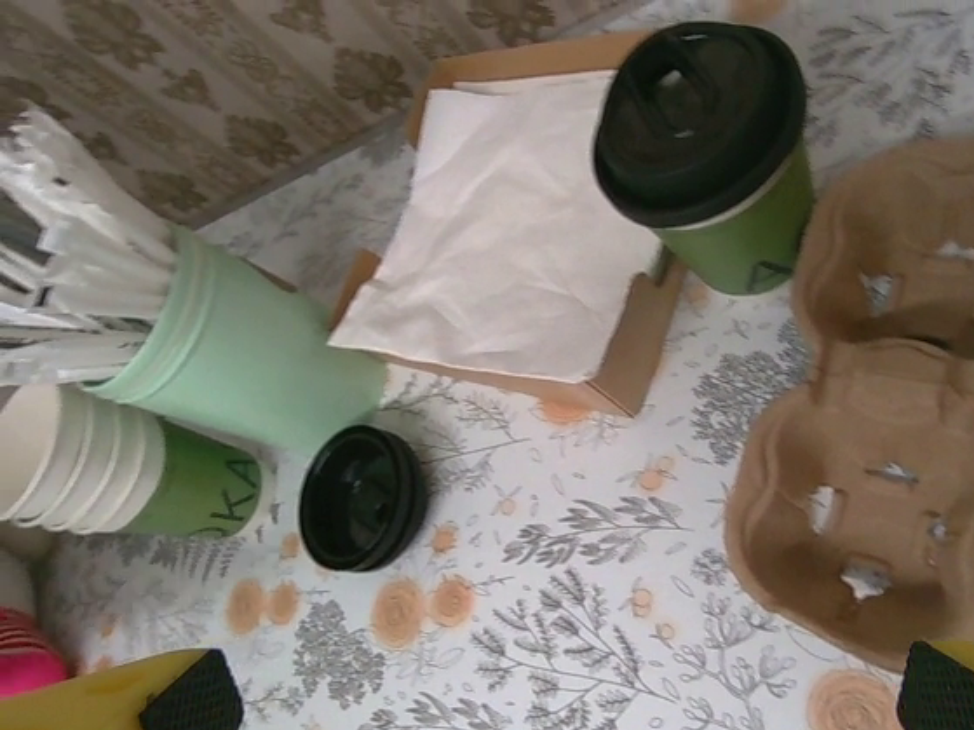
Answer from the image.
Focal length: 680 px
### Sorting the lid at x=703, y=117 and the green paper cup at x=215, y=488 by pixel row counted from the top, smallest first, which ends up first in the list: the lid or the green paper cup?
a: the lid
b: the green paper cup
a

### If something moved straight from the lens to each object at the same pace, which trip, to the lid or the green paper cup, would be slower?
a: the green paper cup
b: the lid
a

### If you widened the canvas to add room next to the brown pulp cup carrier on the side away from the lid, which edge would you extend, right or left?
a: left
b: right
b

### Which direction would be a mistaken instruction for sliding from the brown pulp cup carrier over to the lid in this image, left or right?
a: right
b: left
a

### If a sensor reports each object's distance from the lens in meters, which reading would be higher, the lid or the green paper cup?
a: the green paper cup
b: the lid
a

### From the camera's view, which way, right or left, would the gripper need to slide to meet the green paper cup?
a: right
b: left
b

